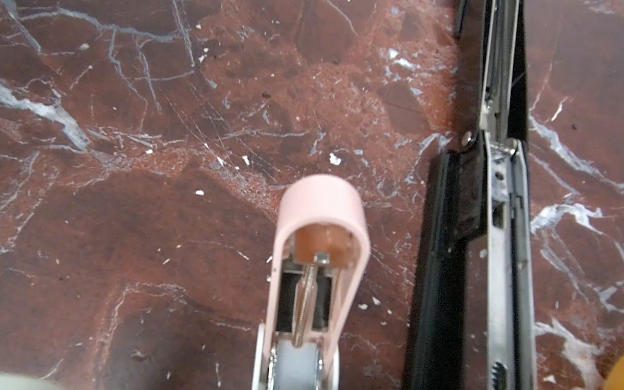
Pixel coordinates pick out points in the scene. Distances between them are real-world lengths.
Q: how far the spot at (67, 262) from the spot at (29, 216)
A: 27 mm
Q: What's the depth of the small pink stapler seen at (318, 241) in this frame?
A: 76 mm
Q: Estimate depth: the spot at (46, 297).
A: 119 mm
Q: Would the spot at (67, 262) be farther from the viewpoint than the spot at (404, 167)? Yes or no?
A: no
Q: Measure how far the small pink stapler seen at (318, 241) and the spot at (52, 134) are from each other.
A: 145 mm
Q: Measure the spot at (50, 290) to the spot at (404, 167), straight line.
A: 162 mm
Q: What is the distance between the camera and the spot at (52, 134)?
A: 147 mm
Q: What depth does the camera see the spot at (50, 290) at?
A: 120 mm
